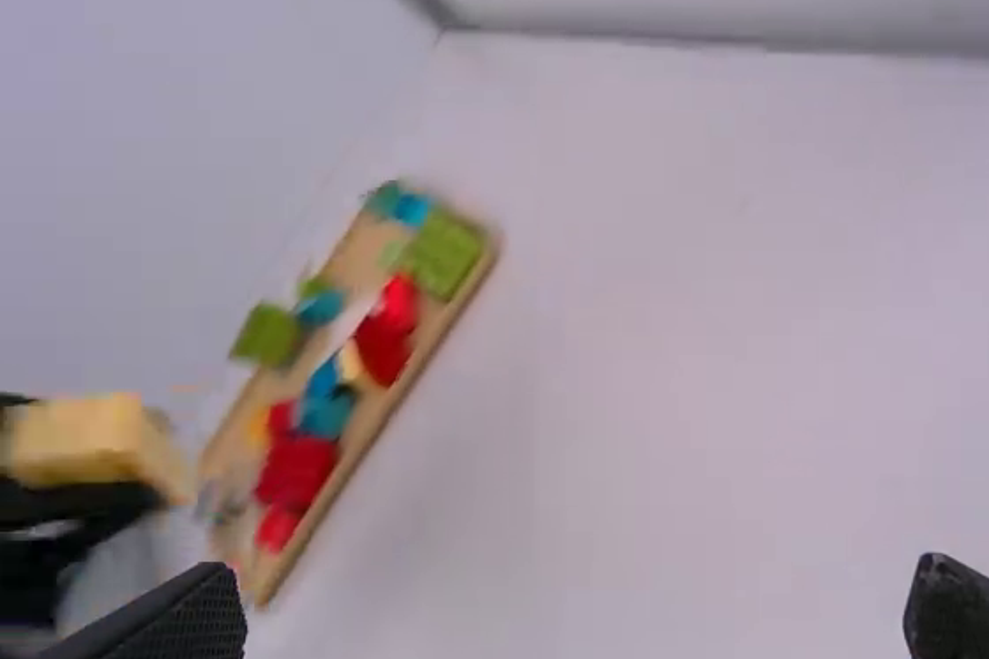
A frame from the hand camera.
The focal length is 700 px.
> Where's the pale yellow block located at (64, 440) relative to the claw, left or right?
left
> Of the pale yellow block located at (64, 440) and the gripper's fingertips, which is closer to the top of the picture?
the pale yellow block located at (64, 440)
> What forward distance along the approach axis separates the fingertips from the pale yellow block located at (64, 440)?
~10.0 cm
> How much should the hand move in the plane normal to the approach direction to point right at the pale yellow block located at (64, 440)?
15.1 cm left and 4.2 cm down
